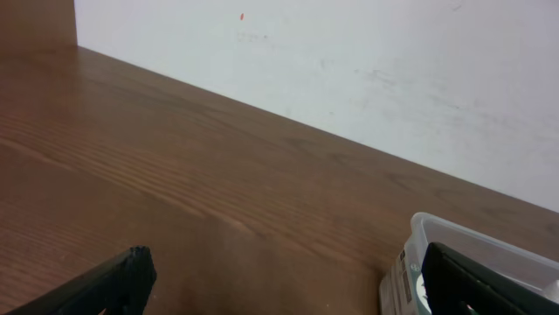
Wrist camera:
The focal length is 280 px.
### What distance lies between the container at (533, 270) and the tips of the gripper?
about 0.324 metres

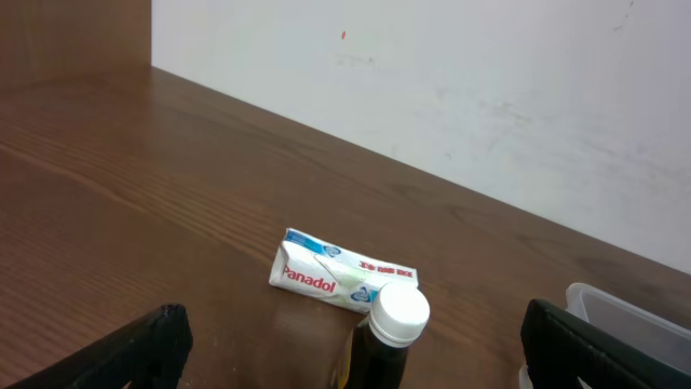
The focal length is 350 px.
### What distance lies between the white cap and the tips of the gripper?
about 0.096 metres

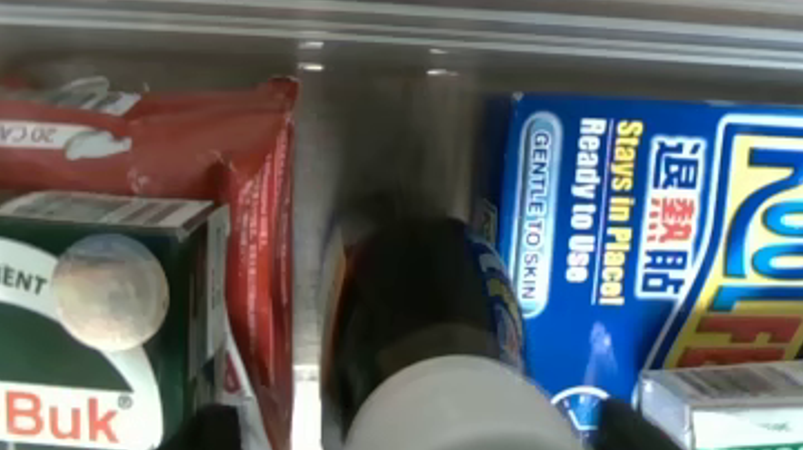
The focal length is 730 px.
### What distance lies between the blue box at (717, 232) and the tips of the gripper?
about 0.102 metres

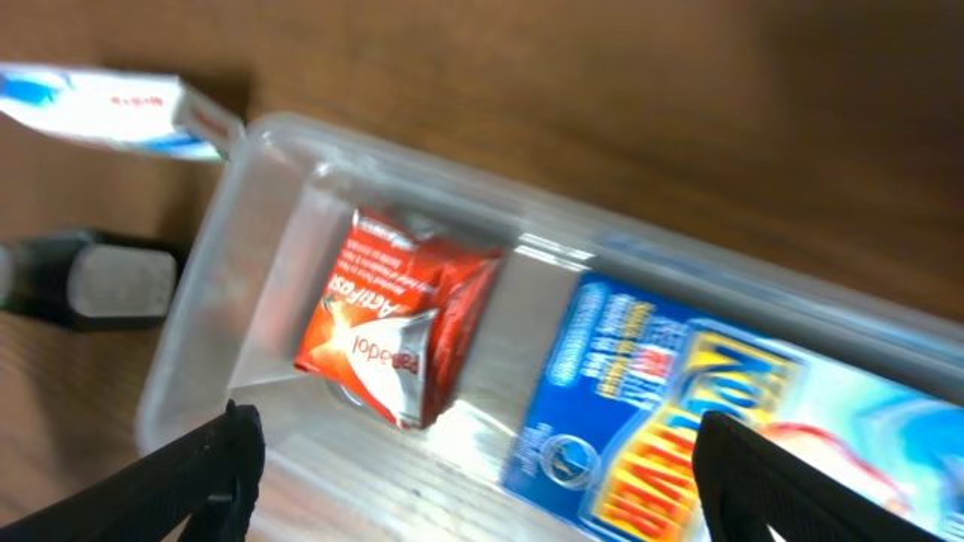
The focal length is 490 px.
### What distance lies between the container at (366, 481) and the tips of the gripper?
about 0.189 metres

